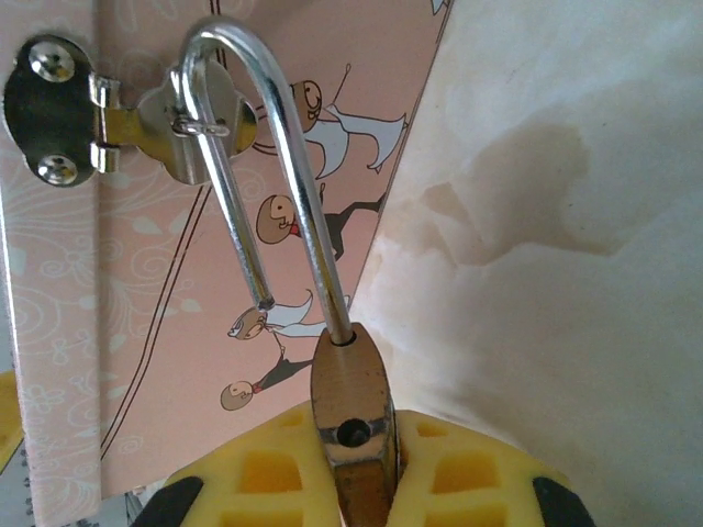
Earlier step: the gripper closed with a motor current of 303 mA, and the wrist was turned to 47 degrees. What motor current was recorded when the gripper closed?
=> The motor current was 303 mA.
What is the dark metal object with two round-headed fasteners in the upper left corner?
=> It is part of a metal hasp latch.
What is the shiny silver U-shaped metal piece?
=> It is the shackle of an open padlock.
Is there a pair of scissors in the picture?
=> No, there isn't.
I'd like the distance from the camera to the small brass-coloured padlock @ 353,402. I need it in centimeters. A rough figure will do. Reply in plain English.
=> Looks like 8 centimetres.
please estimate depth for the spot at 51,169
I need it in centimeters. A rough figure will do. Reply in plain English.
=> 8 centimetres or so.
